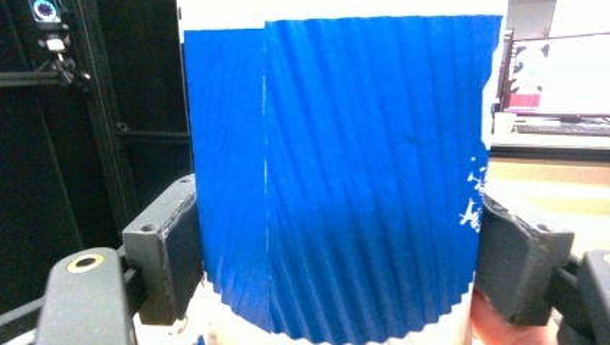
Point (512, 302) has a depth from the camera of 0.07 m.
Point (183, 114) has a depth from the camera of 1.18 m.
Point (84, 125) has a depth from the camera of 1.17 m.
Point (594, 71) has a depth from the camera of 1.41 m.
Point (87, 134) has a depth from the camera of 1.18 m.
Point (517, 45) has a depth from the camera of 1.46 m.
